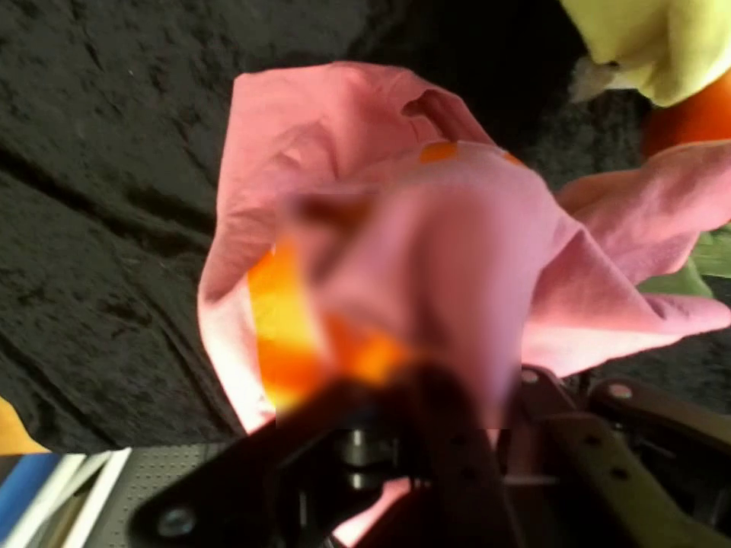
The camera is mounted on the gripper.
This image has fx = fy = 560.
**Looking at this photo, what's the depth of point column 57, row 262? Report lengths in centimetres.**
42.7

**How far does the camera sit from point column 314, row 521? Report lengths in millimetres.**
110

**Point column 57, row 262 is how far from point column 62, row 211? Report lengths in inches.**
2.1

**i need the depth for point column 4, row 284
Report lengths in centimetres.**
44.5

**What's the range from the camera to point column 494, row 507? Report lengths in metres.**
0.079

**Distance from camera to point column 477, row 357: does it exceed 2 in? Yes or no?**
yes

